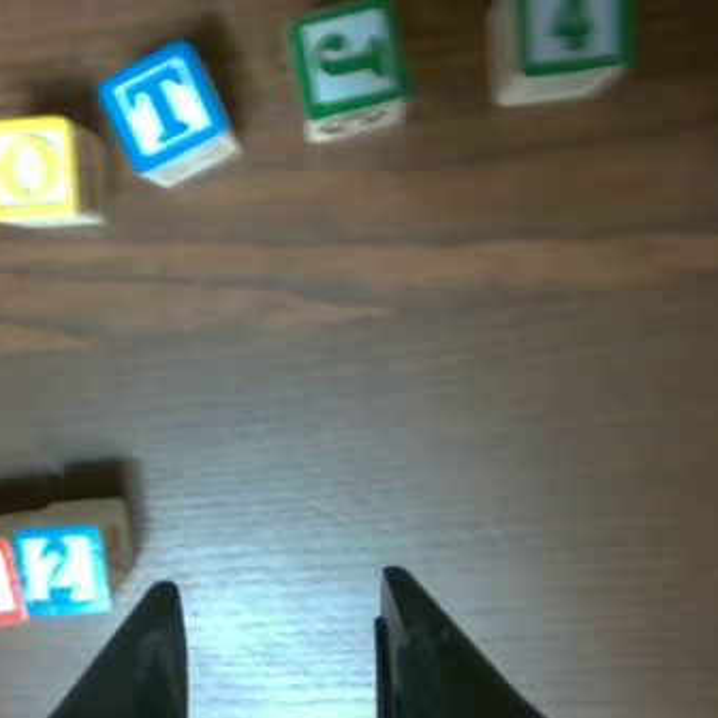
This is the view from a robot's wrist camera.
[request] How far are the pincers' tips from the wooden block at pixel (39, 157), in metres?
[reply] around 0.170 metres
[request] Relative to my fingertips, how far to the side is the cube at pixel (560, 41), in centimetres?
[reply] right by 8.2 centimetres
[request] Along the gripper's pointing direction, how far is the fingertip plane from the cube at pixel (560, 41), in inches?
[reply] around 5.6 inches
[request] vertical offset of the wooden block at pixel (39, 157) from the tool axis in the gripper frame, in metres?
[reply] up by 0.046 metres
